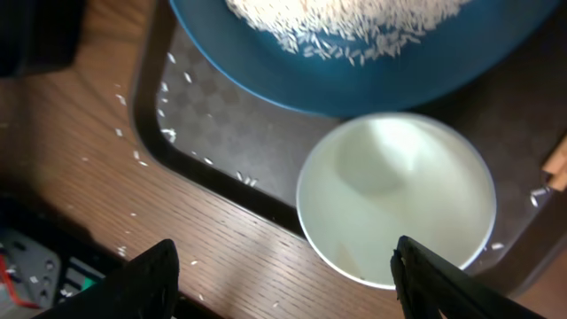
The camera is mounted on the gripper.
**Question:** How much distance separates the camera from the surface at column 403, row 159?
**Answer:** The surface at column 403, row 159 sits about 7.1 inches away.

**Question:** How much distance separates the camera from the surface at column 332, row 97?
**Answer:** The surface at column 332, row 97 sits about 6.5 inches away.

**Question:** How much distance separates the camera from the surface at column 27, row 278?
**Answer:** The surface at column 27, row 278 sits about 10.8 inches away.

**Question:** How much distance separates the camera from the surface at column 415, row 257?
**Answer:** The surface at column 415, row 257 sits about 3.1 inches away.

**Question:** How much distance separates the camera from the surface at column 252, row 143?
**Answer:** The surface at column 252, row 143 sits about 8.4 inches away.

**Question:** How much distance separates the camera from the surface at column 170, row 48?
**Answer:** The surface at column 170, row 48 sits about 8.3 inches away.

